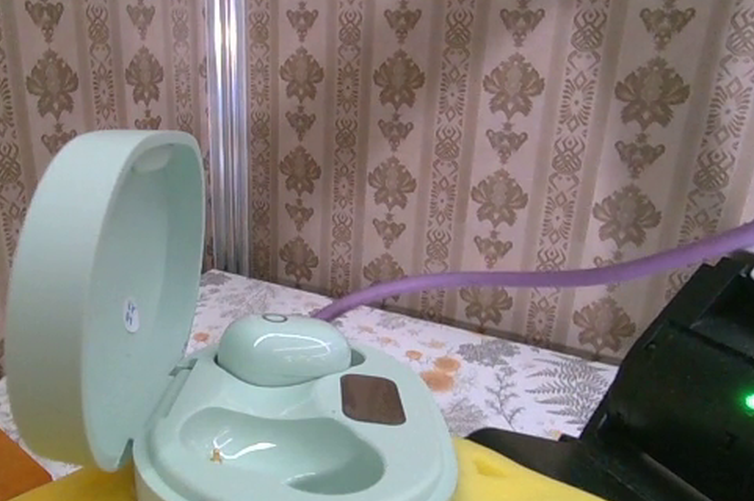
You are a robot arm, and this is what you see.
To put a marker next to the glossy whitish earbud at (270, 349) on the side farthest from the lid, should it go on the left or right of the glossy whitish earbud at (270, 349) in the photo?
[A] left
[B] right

B

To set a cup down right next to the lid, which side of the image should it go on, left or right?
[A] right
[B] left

B

